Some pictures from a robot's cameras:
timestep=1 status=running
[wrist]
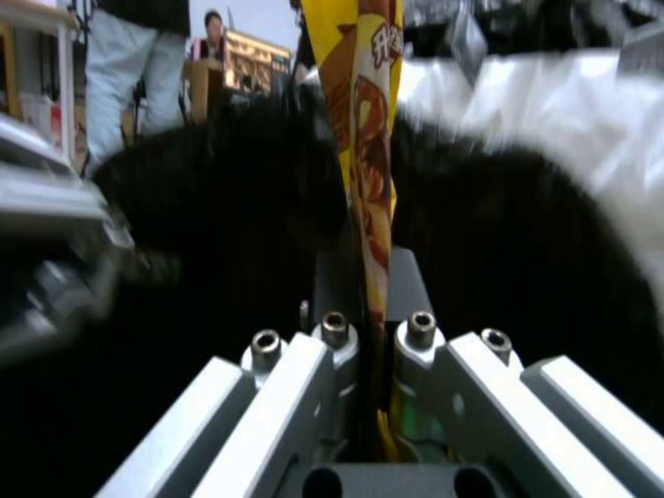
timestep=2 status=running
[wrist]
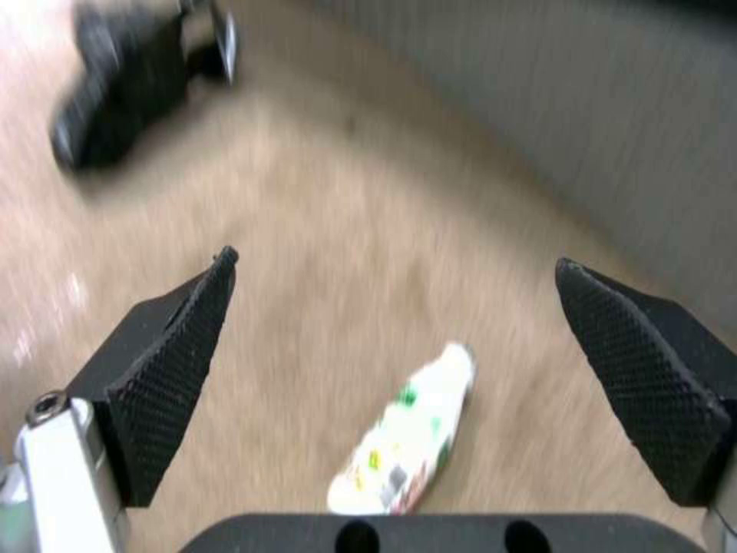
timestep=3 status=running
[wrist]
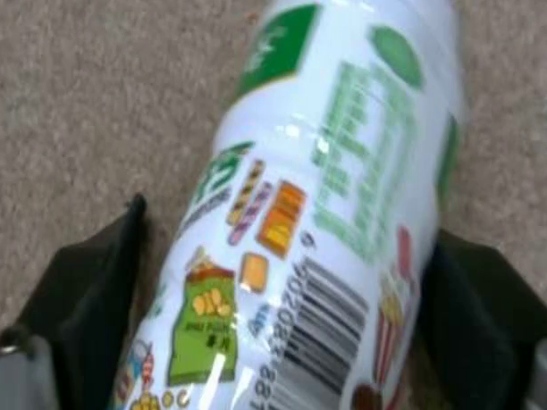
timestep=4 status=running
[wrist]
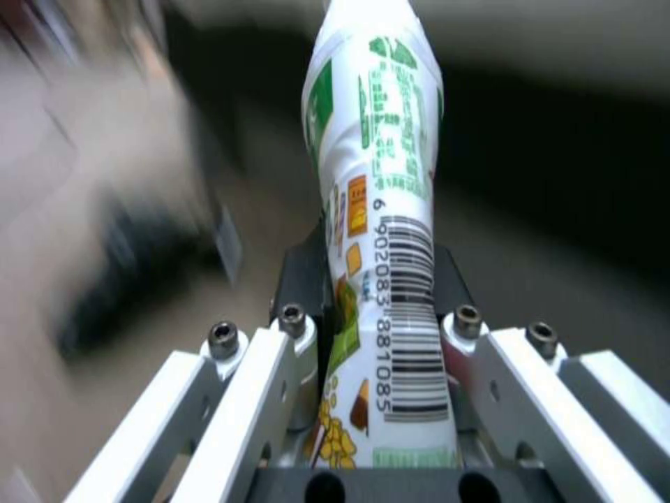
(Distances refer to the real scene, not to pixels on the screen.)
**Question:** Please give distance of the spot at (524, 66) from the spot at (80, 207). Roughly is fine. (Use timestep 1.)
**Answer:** ~19 inches

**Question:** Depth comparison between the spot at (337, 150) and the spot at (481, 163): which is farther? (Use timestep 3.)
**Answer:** the spot at (481, 163)

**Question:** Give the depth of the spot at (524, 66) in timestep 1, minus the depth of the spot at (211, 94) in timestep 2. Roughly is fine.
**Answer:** -3 inches

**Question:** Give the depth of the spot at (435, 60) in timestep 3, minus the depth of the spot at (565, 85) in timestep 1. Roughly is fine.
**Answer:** -10 inches

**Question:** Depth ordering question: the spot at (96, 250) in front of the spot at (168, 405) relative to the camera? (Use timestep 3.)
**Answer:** no

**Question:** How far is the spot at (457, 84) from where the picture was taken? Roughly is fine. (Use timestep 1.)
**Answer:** ~20 inches

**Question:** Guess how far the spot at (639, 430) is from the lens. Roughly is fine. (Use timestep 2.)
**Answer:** ~3 inches

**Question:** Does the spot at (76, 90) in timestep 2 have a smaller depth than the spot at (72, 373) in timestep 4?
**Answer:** no

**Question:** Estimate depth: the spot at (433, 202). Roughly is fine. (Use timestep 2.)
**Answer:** ~16 inches

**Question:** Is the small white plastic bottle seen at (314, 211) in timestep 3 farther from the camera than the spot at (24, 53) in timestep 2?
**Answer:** no

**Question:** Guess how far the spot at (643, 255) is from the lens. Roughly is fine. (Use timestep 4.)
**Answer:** ~11 inches

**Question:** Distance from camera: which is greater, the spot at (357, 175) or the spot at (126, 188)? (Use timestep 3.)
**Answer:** the spot at (126, 188)

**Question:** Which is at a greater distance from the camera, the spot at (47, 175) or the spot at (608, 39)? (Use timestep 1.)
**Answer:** the spot at (608, 39)

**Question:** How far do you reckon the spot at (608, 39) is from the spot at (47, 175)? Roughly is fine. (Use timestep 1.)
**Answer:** ~20 inches

